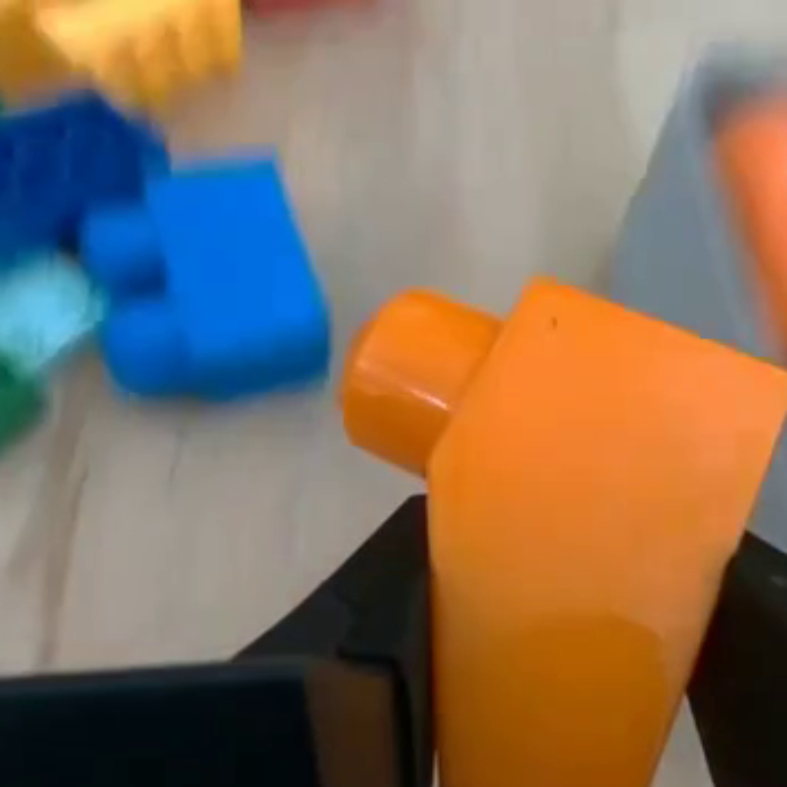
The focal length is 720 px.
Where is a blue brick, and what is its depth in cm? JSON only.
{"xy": [3, 181], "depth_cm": 19.7}
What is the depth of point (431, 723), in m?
0.083
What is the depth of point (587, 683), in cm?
8.1
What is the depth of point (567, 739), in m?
0.082
